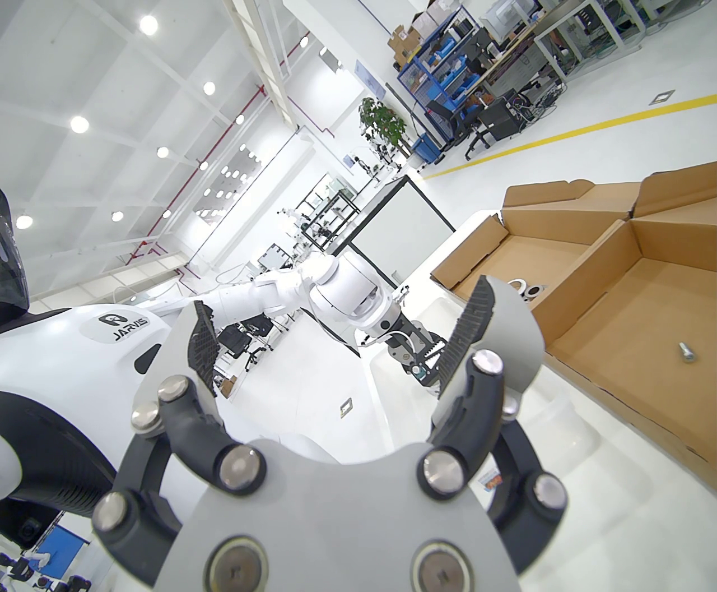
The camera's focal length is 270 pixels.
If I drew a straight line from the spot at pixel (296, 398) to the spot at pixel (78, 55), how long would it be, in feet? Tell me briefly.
About 13.6 feet, straight-line.

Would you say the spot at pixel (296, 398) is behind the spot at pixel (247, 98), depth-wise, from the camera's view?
No

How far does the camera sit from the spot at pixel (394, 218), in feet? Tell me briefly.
It's roughly 3.7 feet from the lens.

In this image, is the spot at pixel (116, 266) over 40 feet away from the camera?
No

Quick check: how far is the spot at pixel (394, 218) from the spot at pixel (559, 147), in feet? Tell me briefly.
I get 6.8 feet.

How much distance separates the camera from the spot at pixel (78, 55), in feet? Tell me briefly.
Looks like 7.9 feet.

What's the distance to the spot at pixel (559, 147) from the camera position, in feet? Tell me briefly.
Estimated at 6.9 feet.

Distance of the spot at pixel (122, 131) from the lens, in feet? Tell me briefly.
11.5 feet.

